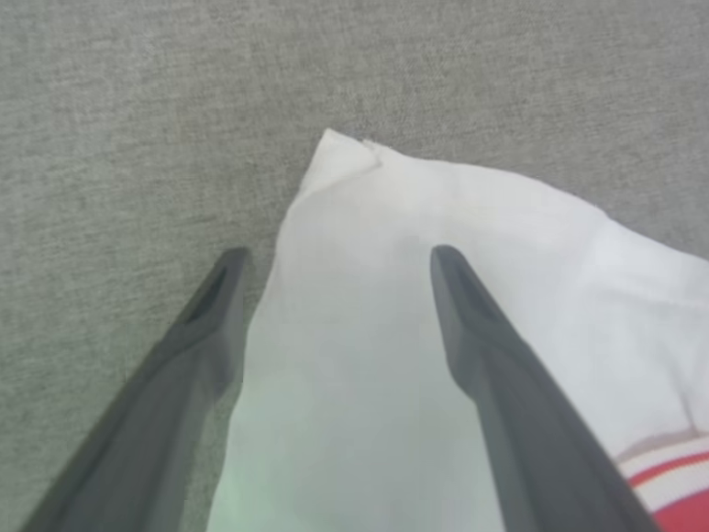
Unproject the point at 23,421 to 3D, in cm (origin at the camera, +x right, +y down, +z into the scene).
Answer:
(-8.3, 3.9, 11.5)

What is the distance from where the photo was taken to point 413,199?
0.128m

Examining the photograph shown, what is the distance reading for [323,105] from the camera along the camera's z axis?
0.414 ft

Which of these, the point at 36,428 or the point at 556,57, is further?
the point at 556,57

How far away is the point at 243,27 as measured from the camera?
4.90 inches

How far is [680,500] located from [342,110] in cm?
14.9

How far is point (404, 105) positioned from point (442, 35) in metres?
0.026

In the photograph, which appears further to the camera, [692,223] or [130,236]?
[692,223]

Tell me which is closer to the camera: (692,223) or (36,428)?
(36,428)

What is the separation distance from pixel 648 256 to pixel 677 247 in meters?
0.012

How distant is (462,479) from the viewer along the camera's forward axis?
127 mm

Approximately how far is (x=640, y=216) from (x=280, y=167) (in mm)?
112

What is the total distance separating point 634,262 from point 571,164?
3.6cm

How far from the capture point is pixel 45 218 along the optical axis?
116mm

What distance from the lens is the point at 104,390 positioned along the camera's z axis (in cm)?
11.7

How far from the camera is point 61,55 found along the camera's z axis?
118 millimetres

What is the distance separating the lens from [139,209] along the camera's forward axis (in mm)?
119

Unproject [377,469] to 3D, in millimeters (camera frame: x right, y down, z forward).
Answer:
(6, 54, 124)

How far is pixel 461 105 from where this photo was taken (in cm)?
13.1

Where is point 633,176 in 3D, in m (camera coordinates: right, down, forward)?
(0.088, -0.028, 0.138)
